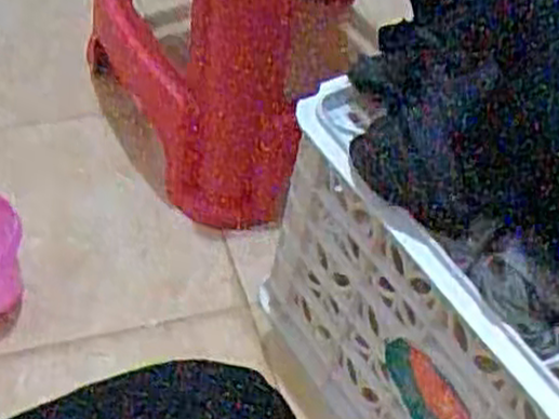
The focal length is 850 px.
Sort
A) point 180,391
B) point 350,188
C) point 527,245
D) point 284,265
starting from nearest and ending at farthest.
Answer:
1. point 180,391
2. point 527,245
3. point 350,188
4. point 284,265

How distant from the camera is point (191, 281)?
3.129 feet

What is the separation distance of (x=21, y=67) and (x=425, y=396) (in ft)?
2.30

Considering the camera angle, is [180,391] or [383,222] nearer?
[180,391]

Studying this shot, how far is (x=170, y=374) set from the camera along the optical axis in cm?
39.7

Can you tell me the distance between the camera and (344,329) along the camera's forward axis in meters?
0.76

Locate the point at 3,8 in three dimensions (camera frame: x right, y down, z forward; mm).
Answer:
(-356, -260, 1102)

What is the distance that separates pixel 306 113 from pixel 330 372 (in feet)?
0.88

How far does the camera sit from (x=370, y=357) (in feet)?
2.47

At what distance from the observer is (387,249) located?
0.66 meters

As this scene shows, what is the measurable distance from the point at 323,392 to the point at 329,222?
0.18m

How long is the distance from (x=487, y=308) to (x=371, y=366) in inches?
8.11

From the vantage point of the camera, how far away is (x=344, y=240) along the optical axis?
2.446 feet

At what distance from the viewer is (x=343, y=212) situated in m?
0.74

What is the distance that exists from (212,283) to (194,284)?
23 mm

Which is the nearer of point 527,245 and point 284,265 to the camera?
point 527,245

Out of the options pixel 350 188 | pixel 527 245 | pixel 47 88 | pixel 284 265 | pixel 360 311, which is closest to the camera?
pixel 527 245

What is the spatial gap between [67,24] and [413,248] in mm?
609

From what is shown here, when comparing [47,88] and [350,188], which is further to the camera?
[47,88]

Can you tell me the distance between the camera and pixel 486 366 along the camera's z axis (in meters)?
0.60

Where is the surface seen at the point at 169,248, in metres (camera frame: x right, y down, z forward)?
(-0.126, 0.045, 0.970)

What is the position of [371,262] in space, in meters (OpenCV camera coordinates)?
(0.074, 0.043, 0.687)

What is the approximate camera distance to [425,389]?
0.69m
